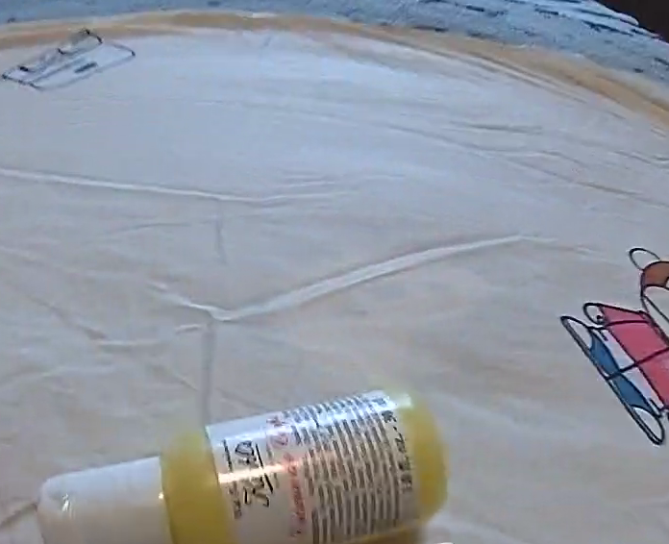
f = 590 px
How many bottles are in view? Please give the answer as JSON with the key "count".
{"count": 1}

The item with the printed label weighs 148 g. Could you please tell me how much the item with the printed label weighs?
148 g

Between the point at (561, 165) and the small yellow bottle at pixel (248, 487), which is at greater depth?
The point at (561, 165).

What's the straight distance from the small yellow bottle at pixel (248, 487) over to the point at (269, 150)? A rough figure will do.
7in.

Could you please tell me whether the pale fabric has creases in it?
Yes, the pale fabric has several visible creases.

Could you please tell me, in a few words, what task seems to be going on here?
Possibly picking up an item

